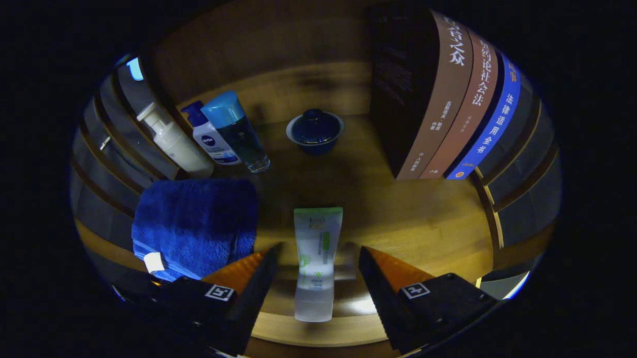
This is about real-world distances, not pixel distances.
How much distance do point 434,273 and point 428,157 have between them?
0.16m

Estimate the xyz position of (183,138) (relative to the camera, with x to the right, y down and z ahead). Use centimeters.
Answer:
(-19.5, -6.9, 18.1)

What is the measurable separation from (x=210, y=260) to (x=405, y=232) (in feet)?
0.69

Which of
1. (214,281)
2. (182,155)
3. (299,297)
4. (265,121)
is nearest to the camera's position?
(214,281)

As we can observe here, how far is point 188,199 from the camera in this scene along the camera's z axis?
0.15m

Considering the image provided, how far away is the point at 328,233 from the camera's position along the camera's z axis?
17.7 cm

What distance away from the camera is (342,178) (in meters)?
0.23

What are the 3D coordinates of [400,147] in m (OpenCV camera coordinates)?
(0.097, -0.045, 0.185)

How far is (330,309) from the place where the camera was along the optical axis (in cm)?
11.5

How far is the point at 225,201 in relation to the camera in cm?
15.6

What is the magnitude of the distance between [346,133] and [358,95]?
3.25 inches

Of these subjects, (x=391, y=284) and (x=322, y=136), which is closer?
(x=391, y=284)

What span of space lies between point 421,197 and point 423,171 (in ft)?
0.13

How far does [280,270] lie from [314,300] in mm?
58

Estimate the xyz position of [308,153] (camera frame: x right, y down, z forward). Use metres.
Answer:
(-0.016, -0.044, 0.254)

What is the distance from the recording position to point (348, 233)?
180 millimetres

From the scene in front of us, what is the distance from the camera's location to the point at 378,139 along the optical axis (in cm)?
26.0

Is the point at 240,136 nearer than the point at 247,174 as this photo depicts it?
Yes

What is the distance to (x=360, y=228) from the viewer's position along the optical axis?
18.2 cm

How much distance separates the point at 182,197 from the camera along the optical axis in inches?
6.02

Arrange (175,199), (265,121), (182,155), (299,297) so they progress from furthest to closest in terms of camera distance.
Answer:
(265,121)
(182,155)
(175,199)
(299,297)

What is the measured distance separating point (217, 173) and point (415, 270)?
309 mm

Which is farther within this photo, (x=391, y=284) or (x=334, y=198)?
(x=334, y=198)
